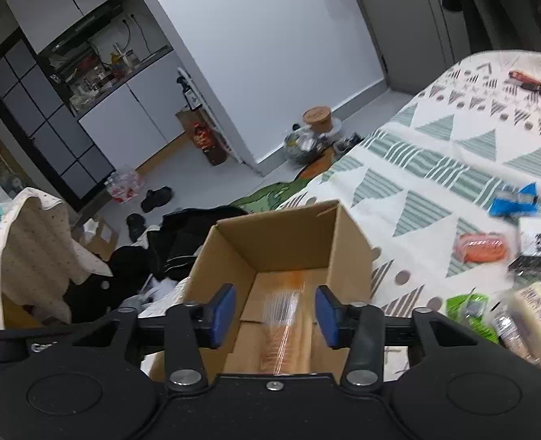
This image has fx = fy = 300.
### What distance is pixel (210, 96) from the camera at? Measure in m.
1.25 metres

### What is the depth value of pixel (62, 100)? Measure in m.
2.15 metres

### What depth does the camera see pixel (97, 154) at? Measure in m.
2.54 metres

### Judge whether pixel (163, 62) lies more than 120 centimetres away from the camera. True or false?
true

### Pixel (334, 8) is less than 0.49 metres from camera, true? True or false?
false

